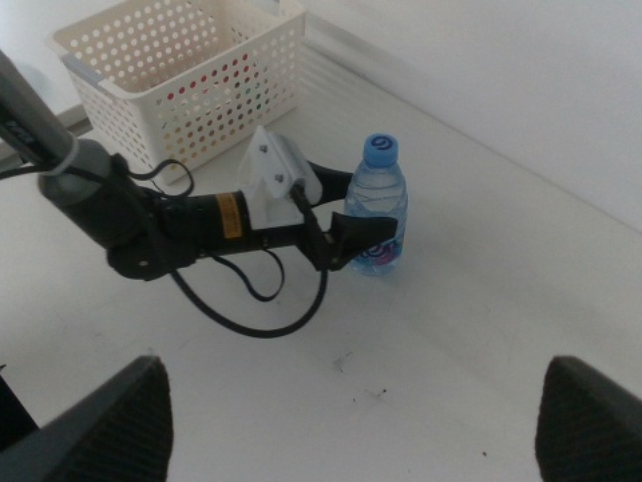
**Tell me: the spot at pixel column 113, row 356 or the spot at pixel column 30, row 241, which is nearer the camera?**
The spot at pixel column 113, row 356.

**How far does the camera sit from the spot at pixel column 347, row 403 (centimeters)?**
About 57.0 cm.

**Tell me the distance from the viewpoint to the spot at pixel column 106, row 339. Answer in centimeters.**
About 61.5 cm.

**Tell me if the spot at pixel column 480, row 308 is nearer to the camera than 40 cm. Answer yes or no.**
No.

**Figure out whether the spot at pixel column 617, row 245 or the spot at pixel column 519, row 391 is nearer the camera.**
The spot at pixel column 519, row 391.

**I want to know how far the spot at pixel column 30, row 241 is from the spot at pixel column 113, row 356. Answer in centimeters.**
About 19.7 cm.

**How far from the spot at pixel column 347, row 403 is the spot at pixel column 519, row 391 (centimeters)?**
About 16.7 cm.

